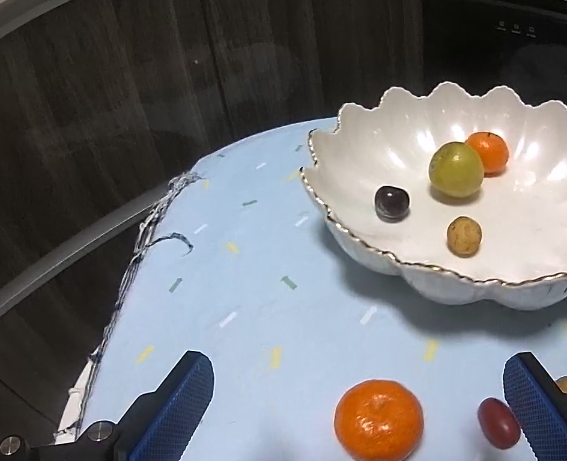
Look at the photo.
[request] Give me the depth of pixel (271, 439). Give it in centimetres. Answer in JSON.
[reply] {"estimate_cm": 18.1}
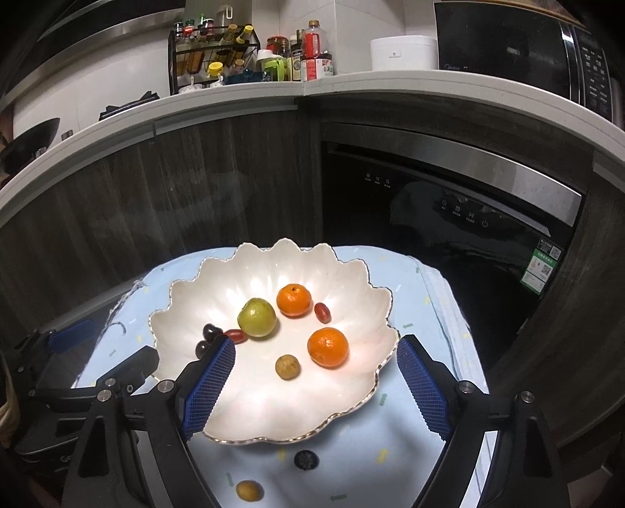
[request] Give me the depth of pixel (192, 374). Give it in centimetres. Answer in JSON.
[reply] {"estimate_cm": 7.8}
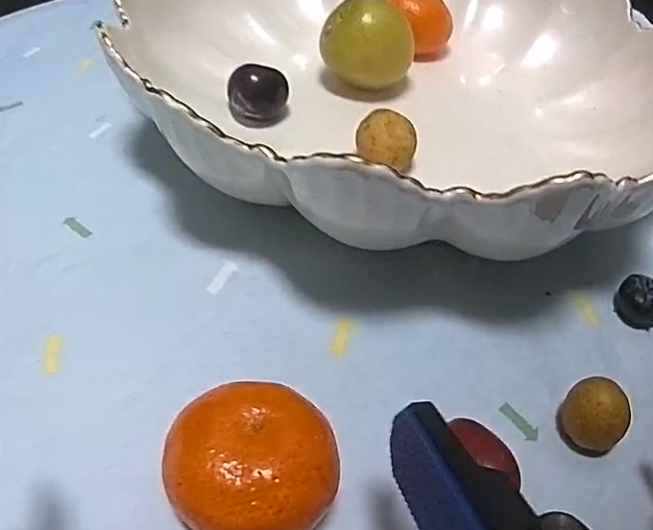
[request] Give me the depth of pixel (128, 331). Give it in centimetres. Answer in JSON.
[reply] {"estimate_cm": 18.8}
